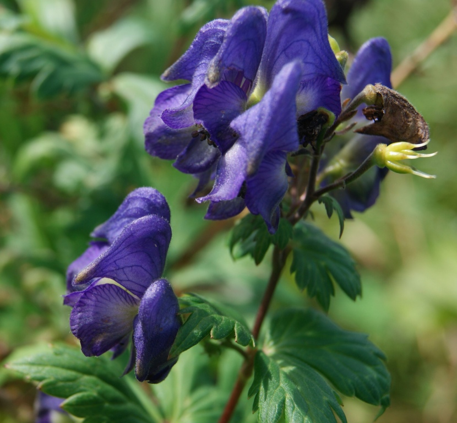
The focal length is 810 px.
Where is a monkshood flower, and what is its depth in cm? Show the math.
Pixel: (126, 287)
Edge pixels: (126, 371), (133, 191)
Apparent size = √((133 - 126)² + (371 - 191)²) = 180 px
True size ≈ 3.7 cm
Distance from the camera = focal length × true size / apparent size = 810 × 3.7 / 180 = 16.6 cm
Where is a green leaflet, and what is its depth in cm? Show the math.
Pixel: (322, 265)
Edge pixels: (294, 228), (354, 299)
Apparent size = √((354 - 294)² + (299 - 228)²) = 93 px
True size ≈ 2.2 cm
Distance from the camera = focal length × true size / apparent size = 810 × 2.2 / 93 = 19.2 cm
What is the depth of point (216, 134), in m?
0.161
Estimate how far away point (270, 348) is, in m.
0.191
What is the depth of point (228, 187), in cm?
15.3
